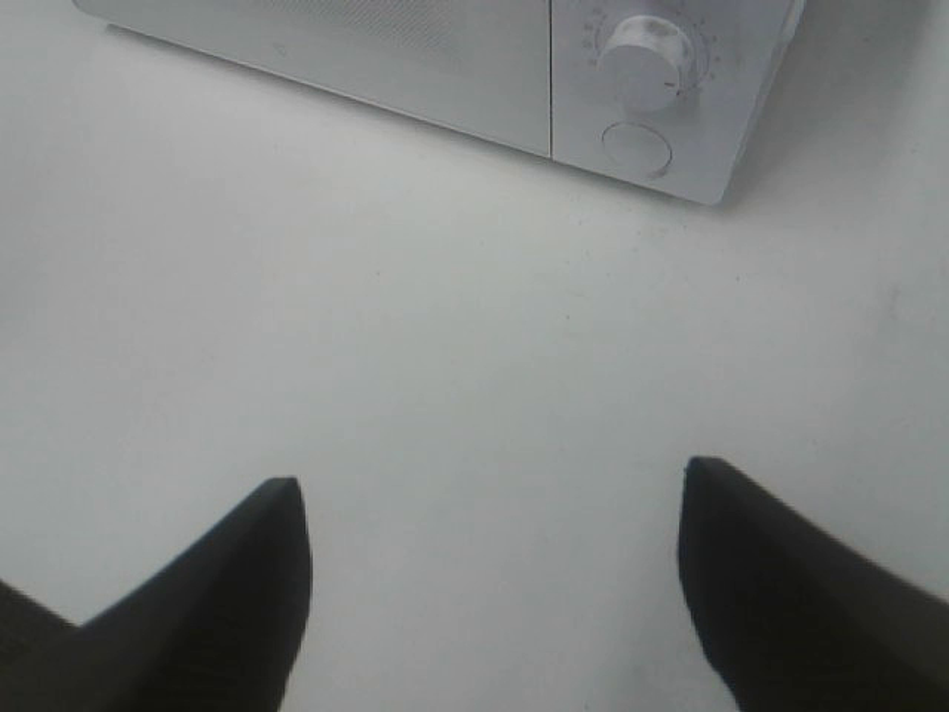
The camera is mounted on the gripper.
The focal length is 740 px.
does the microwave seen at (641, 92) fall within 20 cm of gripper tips No
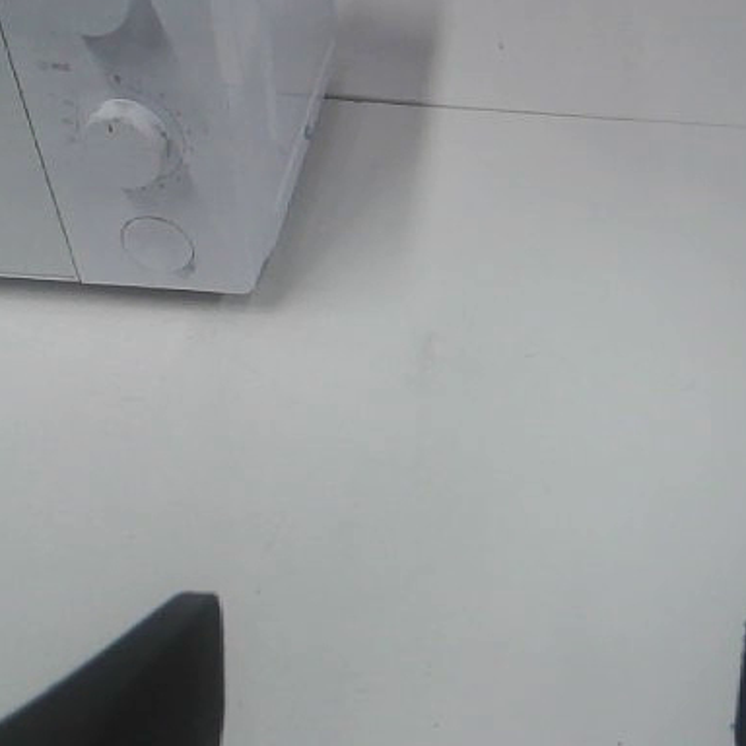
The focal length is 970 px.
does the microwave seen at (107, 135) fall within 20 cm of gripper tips No
